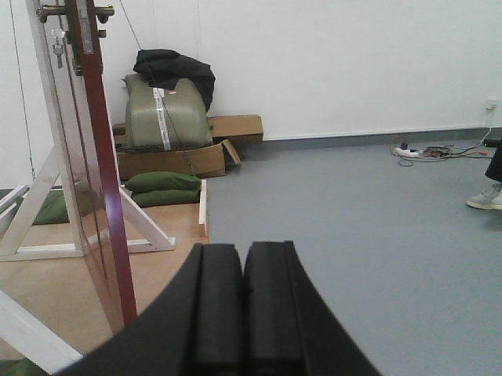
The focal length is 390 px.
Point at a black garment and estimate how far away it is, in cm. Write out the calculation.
Location: (161, 66)
Edge pixels: (137, 57), (213, 90)
Span in pixels = √((213 − 137)² + (90 − 57)²) = 83 px
Actual span ≈ 61.0 cm
Distance = focal length × actual span / span in pixels = 390 × 61.0 / 83 = 286.6 cm
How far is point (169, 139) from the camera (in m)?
2.757
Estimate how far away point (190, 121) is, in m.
2.793
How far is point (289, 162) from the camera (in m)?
3.184
